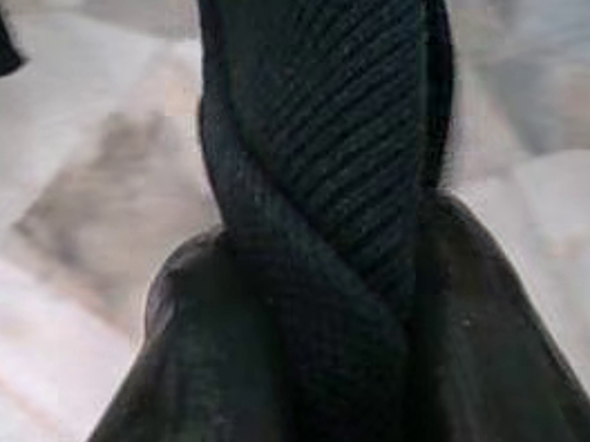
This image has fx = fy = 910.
### How far does the camera sit from the spot at x=385, y=146? In cm, please.
6.6 cm

### please estimate depth for the spot at x=521, y=193
In cm, please.
105.3 cm

### If you measured from the camera, would the spot at x=546, y=126 or the spot at x=59, y=246 be closer?
The spot at x=59, y=246

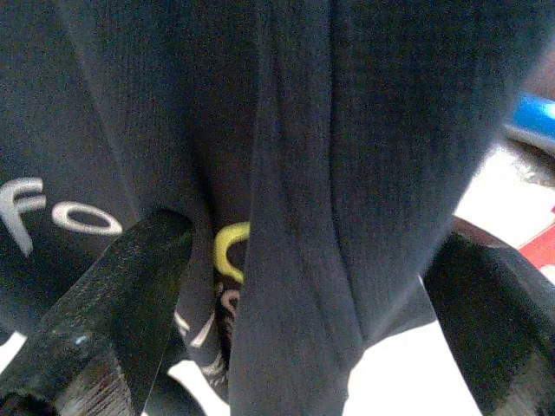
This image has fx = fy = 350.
### How far does the camera sit from the spot at x=107, y=109? In cm, please.
7.9 cm

### please estimate depth for the spot at x=173, y=286
In cm, please.
8.2 cm

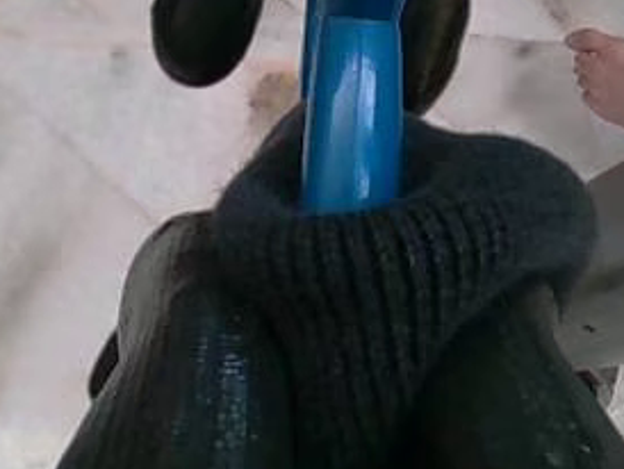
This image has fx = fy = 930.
### How far does the camera sit from the spot at x=51, y=142? In cm, please.
95.5 cm

### please estimate depth for the spot at x=256, y=235
In cm, please.
6.8 cm

